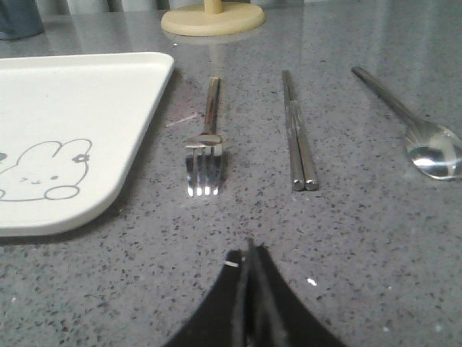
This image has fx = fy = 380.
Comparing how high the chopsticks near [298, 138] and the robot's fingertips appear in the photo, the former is higher.
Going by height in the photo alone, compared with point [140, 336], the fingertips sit higher.
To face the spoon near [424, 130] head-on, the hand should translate 0.115 m to the right and 0.011 m up.
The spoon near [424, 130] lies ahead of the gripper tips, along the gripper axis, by 0.145 m.
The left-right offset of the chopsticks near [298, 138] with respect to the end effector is 0.035 m to the right.
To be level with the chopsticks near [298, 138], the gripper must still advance 0.160 m.
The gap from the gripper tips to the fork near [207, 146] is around 0.135 m.
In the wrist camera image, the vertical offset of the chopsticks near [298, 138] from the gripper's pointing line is 0.002 m up.
